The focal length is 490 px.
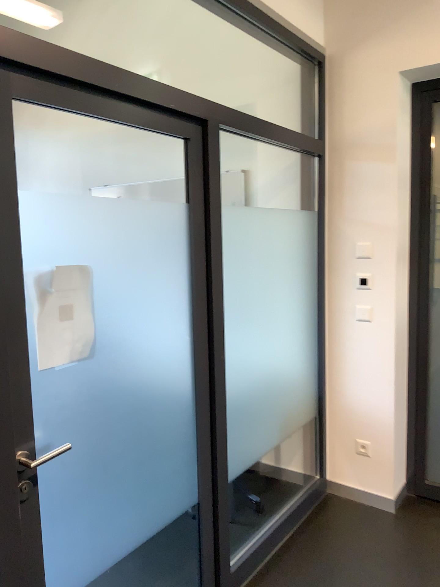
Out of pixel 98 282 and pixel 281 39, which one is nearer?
pixel 98 282

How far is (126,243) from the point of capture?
1.64m

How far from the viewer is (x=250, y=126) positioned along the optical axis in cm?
213

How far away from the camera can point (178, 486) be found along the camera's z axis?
192cm

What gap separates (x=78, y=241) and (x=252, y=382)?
1166mm

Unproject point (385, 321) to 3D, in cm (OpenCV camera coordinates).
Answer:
(94, 19, 276)

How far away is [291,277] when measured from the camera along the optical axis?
2859 millimetres

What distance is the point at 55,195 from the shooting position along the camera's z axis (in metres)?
1.42

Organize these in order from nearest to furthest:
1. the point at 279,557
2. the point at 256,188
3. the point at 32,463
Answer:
the point at 32,463 → the point at 279,557 → the point at 256,188

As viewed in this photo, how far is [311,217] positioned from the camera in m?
2.96

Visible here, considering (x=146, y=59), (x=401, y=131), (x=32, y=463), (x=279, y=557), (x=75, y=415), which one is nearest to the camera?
(x=32, y=463)

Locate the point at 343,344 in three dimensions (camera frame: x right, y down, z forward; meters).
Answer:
(0.74, 0.34, 2.91)

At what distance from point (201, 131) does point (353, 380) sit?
1750 millimetres

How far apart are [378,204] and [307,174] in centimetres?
46

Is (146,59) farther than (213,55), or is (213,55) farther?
(146,59)

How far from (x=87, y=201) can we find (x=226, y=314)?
0.82 m

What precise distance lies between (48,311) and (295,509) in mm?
1960

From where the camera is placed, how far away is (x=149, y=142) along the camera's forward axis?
362 cm

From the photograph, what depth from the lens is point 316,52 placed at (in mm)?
2762

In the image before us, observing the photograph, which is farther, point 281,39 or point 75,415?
point 281,39

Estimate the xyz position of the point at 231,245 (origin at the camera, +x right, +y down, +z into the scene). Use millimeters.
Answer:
(54, -180, 2117)

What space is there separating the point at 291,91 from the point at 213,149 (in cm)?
127

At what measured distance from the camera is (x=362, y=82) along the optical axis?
106 inches
